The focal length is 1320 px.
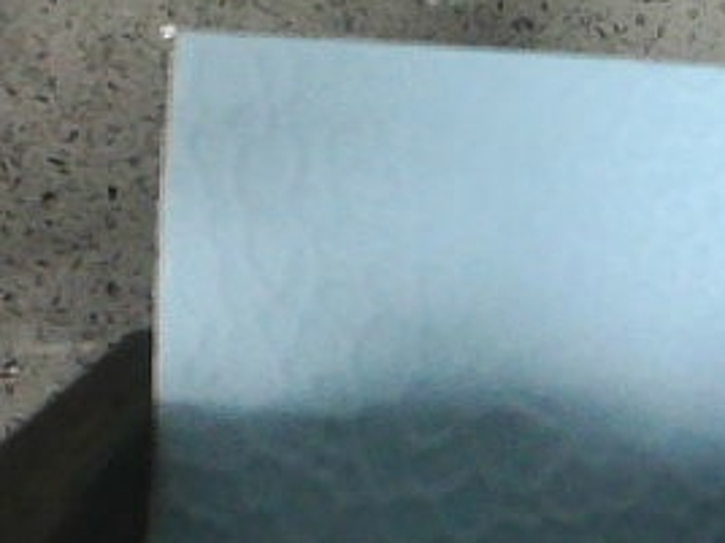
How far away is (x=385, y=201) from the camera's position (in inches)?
3.95

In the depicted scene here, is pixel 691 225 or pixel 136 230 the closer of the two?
pixel 691 225

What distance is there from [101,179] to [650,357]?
158mm

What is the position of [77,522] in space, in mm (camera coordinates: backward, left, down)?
(-89, 18, 15)

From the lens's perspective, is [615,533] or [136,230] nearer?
[615,533]

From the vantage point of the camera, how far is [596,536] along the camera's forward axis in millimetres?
101

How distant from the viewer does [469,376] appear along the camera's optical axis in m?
0.101

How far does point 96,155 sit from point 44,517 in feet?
0.525

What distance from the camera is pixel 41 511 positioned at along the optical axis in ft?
0.285

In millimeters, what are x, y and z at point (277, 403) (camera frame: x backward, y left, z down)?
(-102, 6, 10)

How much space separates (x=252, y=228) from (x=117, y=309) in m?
0.143

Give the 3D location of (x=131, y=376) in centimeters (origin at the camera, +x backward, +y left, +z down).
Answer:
(-10.7, 1.8, 0.8)

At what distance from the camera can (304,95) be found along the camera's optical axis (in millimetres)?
100

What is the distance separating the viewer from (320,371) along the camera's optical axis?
102 millimetres

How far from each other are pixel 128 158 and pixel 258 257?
0.145 meters

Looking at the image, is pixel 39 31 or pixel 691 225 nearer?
pixel 691 225

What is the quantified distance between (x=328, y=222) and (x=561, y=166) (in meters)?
0.018

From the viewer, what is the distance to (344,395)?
0.333 ft

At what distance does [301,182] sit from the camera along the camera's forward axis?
10.1 cm

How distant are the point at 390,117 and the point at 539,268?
0.63 inches

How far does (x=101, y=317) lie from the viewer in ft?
0.787
